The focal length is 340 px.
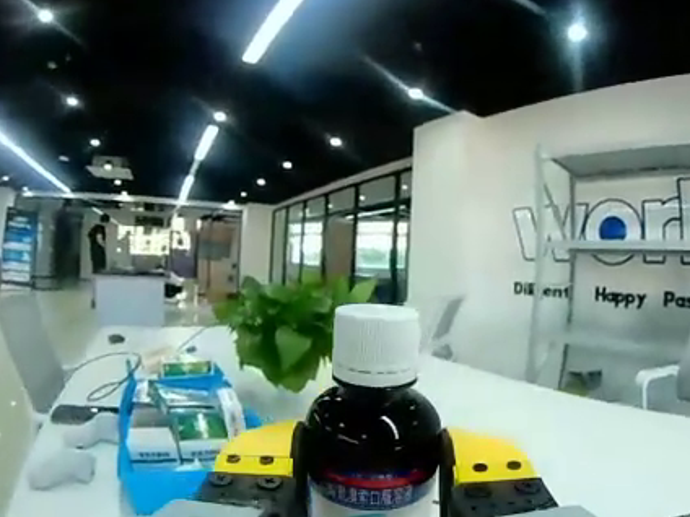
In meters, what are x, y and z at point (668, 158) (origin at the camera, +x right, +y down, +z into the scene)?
(1.903, -0.622, 1.310)

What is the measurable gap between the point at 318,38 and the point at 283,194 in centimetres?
450.0

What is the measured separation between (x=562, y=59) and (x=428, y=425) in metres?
2.88

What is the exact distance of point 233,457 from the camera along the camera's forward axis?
0.262ft

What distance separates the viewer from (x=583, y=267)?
2.04m

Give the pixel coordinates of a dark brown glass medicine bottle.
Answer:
(371, 459)

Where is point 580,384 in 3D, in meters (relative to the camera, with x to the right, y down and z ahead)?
(1.609, 0.890, 1.869)

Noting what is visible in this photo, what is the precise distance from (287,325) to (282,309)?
36 mm

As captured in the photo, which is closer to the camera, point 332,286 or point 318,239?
point 332,286

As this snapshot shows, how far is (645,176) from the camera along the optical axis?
1.61m

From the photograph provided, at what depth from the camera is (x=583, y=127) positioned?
202.1 centimetres

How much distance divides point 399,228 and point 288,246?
2851 millimetres

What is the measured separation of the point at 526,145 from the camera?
8.174ft

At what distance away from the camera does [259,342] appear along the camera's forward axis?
641mm

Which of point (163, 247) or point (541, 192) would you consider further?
point (163, 247)

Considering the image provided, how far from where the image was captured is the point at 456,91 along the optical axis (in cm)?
280.6

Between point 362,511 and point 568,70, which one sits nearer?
point 362,511

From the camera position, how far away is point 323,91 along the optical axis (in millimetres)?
3149
